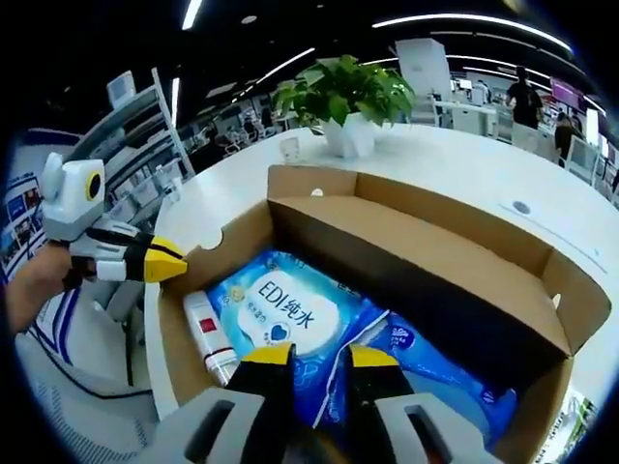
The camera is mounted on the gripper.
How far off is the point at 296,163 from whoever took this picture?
60.7 cm
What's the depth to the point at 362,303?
14.3 cm
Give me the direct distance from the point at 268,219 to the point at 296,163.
44.8 cm
